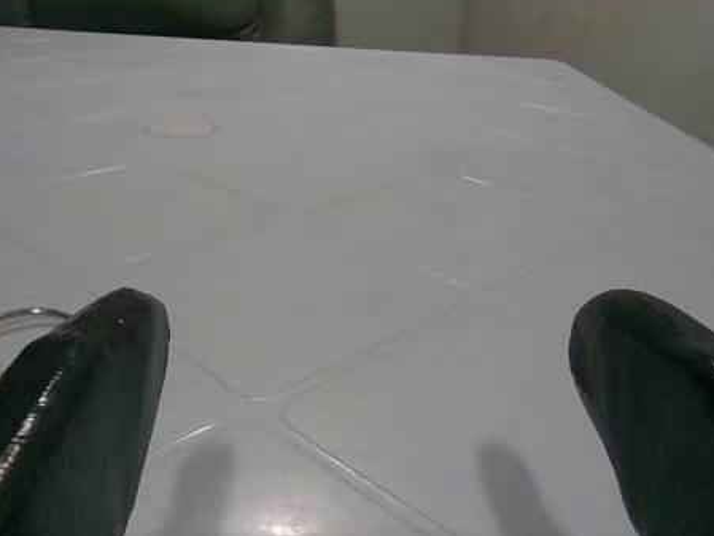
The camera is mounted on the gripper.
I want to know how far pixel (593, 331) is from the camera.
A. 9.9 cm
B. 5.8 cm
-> A
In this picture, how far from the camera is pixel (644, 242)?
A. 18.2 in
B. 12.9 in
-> B
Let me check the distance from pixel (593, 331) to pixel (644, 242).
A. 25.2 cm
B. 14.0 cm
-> A
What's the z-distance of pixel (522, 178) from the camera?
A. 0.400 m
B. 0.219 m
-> A
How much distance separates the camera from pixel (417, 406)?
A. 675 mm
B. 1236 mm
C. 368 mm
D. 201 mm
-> D
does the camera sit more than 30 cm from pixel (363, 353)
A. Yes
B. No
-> B
